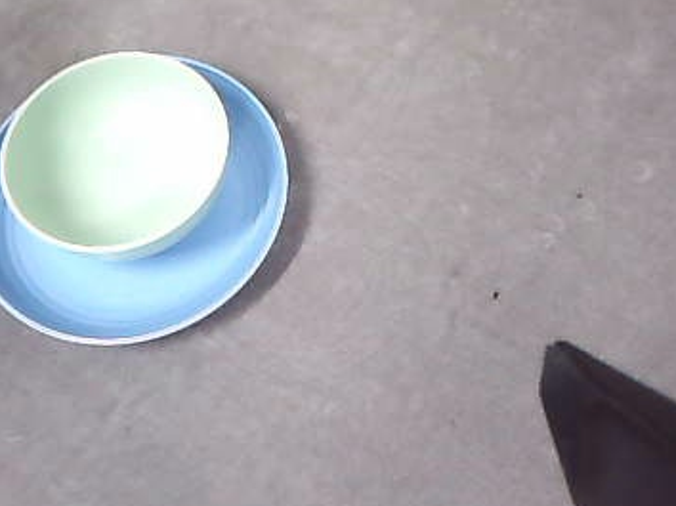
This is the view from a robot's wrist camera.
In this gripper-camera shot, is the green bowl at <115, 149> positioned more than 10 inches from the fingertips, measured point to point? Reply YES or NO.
YES
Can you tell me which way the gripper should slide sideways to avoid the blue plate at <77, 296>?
right
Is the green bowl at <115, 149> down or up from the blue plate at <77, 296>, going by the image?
up
